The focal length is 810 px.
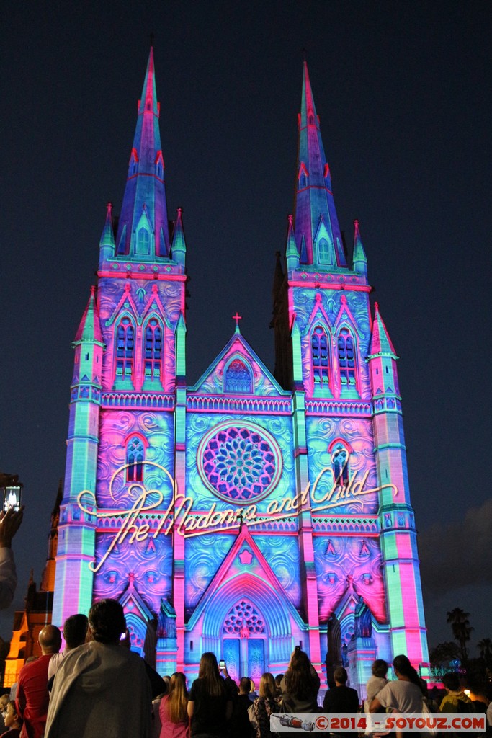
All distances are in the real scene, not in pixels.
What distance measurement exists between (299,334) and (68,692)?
31.4 metres

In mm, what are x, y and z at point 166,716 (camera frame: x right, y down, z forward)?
(-704, 3090, 7176)

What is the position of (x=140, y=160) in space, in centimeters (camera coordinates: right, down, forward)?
(-524, -1032, 3994)

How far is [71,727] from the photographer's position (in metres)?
3.91

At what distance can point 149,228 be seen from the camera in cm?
3722

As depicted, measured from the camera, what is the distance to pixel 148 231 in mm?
37156

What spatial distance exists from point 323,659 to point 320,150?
2524 centimetres

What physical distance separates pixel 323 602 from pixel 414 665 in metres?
4.05

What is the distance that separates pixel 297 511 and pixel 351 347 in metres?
8.02

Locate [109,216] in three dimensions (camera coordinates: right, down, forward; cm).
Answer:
(-634, -710, 3759)

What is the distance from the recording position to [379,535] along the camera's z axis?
32156 millimetres

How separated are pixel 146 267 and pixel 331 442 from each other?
11.2m

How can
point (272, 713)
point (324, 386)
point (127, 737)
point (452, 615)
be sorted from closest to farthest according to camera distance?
point (127, 737), point (272, 713), point (324, 386), point (452, 615)

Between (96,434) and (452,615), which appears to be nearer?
(96,434)

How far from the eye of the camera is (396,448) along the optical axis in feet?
108

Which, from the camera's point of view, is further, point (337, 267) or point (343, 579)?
point (337, 267)

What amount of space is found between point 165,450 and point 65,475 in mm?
4012

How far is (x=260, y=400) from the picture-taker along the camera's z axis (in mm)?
33969

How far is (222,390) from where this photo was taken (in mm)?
34062

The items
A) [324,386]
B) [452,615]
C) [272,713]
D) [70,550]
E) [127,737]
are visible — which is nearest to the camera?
[127,737]

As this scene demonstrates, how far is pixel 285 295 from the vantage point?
1497 inches

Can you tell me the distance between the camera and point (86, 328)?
33719 millimetres
